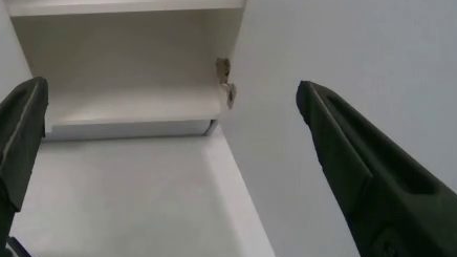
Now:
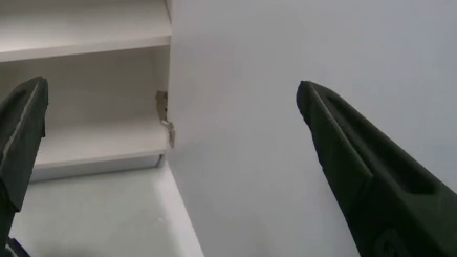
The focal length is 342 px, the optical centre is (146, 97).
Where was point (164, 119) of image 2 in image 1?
[224, 82]
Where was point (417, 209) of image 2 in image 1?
on the gripper
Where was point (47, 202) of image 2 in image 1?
[103, 158]
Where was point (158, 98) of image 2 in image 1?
[219, 64]
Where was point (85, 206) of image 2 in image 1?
[138, 163]
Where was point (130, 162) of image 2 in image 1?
[180, 127]
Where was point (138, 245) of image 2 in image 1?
[187, 200]
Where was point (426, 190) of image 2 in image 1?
on the gripper
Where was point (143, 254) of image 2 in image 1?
[191, 207]
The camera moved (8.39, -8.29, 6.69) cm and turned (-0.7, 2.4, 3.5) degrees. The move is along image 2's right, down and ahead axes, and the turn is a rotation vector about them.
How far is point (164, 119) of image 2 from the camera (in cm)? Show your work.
In image 1: (224, 82)
Lens distortion: small
Without the rotation = (224, 82) rotated by (0.7, -2.4, -3.5) degrees = (208, 74)
Disparity in y = 74 - 119 = -45 px
Pixels from centre = 74 - 97 = -23 px
Depth = (focal length * move down - pixels from centre * move ahead) / disparity = (342 * (-8.29) - (-23) * 6.69) / (-45) = (-2835.18 - (-153.87)) / (-45) = -2681.31 / (-45) = 59.6 cm
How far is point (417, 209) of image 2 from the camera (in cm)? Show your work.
In image 1: it moves with the camera, so can't triangulate
Depth ≈ 6.9 cm
